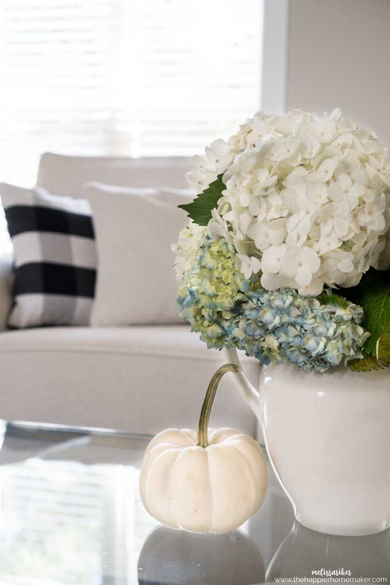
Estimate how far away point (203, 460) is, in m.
1.193
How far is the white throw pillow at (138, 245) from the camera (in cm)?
257.6
